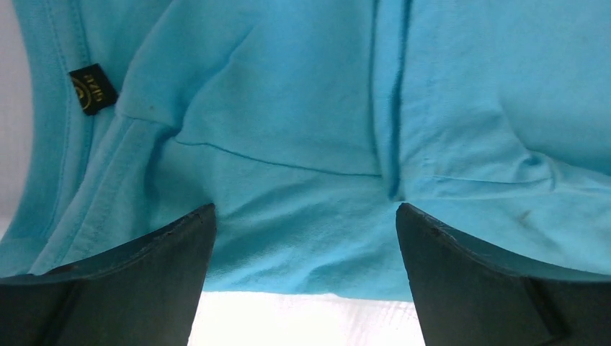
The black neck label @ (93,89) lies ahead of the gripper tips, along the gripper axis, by 0.025 meters.
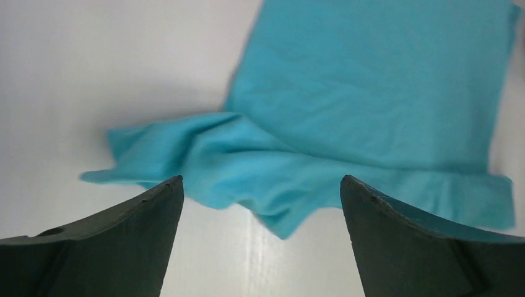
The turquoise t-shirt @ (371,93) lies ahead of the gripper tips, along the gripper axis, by 0.198 meters.
